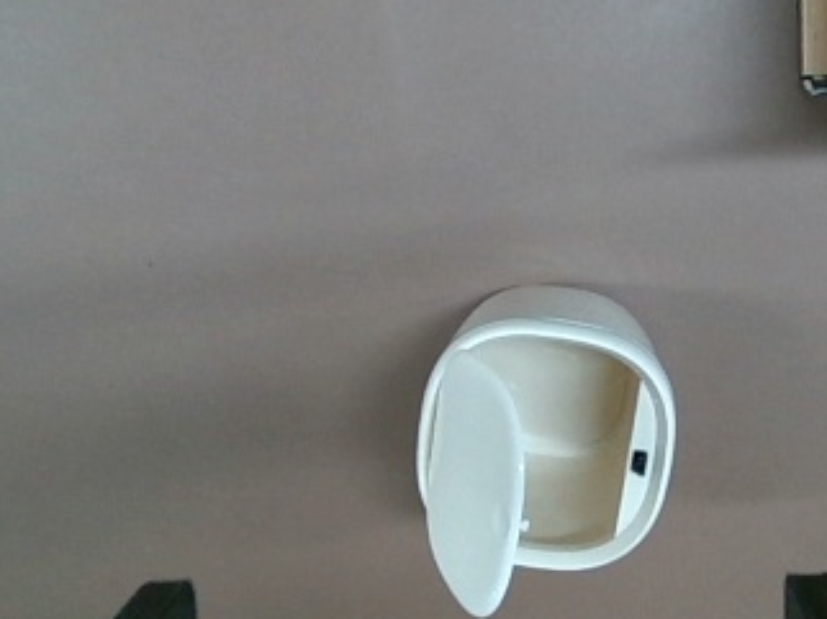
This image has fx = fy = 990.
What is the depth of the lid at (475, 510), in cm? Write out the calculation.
True size ≈ 12.3 cm
Endpoints: (475, 360), (475, 615)
Apparent size = 615 - 360 = 255 px
Depth = focal length × true size / apparent size = 990 × 12.3 / 255 = 47.8 cm
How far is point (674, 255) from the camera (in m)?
0.64
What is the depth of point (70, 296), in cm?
64.7
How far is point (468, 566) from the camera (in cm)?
47.6
